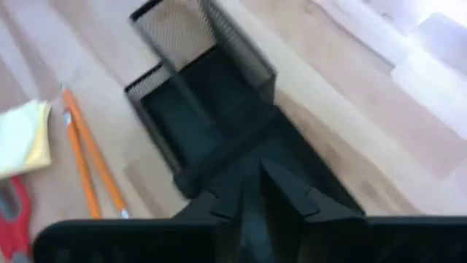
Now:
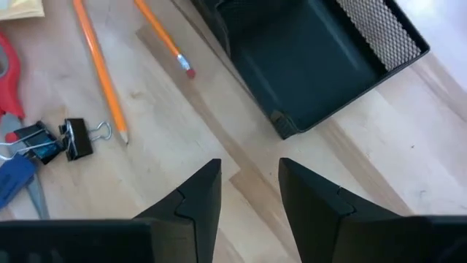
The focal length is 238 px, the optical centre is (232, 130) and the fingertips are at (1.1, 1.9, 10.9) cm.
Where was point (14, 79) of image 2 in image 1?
[26, 220]
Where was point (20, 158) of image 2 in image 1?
out of view
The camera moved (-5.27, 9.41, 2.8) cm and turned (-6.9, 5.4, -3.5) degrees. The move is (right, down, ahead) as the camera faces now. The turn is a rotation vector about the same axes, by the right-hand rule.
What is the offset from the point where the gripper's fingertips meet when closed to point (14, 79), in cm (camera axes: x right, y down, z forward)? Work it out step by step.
Same point in image 1: (26, 220)
Lens distortion: small
With the camera's turn undone = (26, 220) rotated by (6.9, -5.4, 3.5) degrees = (-13, 181)
Parallax in y = 181 − 79 = 102 px
Pixels from centre = 181 − 130 = 51 px
Depth = (focal length × move down − pixels from centre × move ahead) / parallax = (238 × 9.41 − 51 × 2.8) / 102 = (2239.58 − 142.8) / 102 = 2096.78 / 102 = 20.6 cm
Right of the camera ≈ -19.1 cm
Down from the camera ≈ -4.4 cm
From the fingertips = (right, down, depth) − fingertips = (-19.1, -4.4, 20.6) − (1.1, 1.9, 10.9) = (-20.2, -6.3, 9.7) cm
Between the fingers? no
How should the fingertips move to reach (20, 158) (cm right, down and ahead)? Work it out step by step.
Same point in image 1: out of view, so can't triangulate
Depth ≈ 19.0 cm
Right of the camera ≈ -17.2 cm
Down from the camera ≈ 2.3 cm
From the fingertips = (right, down, depth) − fingertips = (-17.2, 2.3, 19.0) − (1.1, 1.9, 10.9) = (-18.3, 0.4, 8.1) cm
Between the fingers? no
